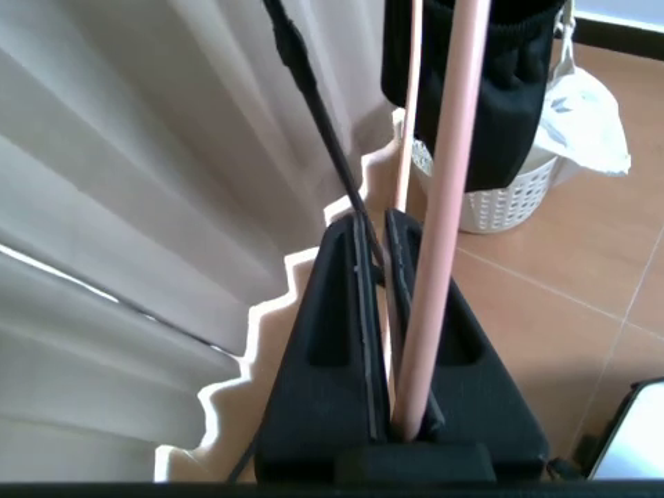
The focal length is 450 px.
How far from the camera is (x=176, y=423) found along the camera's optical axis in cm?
108.9

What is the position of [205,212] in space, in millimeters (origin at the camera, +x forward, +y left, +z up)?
(912, 254, 74)

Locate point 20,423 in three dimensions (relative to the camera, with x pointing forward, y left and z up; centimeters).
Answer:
(73.7, 51.1, -28.7)

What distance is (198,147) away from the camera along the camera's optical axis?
0.859 metres

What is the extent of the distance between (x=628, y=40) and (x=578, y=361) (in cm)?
102.0

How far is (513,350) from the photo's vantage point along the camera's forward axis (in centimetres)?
109.3

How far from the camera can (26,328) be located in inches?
27.84

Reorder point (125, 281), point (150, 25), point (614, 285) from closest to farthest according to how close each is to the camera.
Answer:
point (150, 25), point (125, 281), point (614, 285)

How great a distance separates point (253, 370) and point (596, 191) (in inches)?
41.99

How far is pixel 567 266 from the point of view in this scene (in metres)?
1.147

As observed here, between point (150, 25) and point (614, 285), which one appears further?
point (614, 285)

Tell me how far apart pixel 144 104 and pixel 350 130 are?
2.043 feet

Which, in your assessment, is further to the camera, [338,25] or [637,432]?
[338,25]

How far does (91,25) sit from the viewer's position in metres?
0.612

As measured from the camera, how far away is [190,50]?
0.714 m

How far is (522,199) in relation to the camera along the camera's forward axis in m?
1.049

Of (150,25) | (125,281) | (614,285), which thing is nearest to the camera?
(150,25)

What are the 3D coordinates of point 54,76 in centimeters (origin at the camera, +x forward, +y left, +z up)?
(59.0, 36.2, 22.6)

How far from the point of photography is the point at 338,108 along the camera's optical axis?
113.1cm

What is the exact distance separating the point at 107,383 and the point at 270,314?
1.665ft

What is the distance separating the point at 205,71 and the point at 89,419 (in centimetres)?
68.0

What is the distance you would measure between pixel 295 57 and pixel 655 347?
3.341 feet

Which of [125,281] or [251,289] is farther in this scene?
[251,289]
